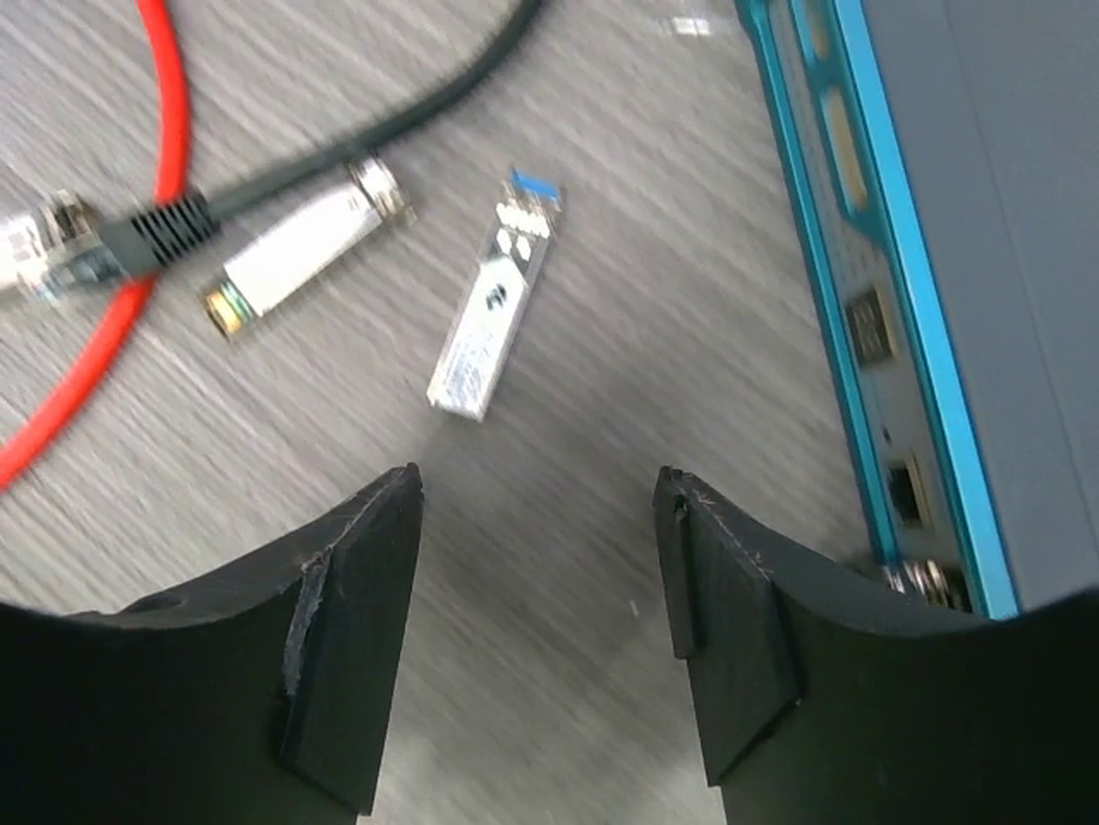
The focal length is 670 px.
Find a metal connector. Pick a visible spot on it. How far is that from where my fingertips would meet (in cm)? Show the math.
Where the fingertips would meet: pixel (539, 493), depth ≈ 14.9 cm
Metal connector: pixel (296, 250), depth ≈ 15.4 cm
Ahead = object depth − fingertip depth = 15.4 − 14.9 = 0.5 cm
Right of the fingertips ≈ -5.6 cm
Down from the fingertips ≈ -5.5 cm
Straight-line distance = √(ahead² + right² + down²) = √(0.5² + (-5.6)² + (-5.5)²) = 7.9 cm
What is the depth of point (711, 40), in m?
0.171
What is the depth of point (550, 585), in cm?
15.2
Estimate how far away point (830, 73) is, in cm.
13.2
